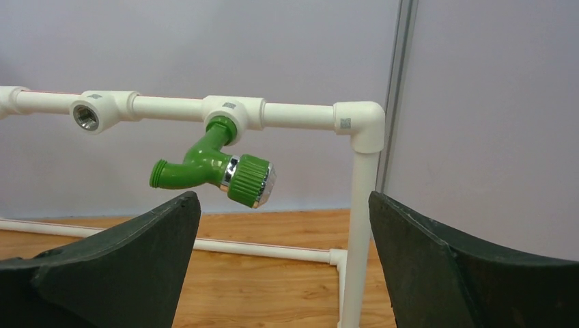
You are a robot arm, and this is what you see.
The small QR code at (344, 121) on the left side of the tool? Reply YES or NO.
NO.
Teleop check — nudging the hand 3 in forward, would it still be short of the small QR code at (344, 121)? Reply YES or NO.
YES.
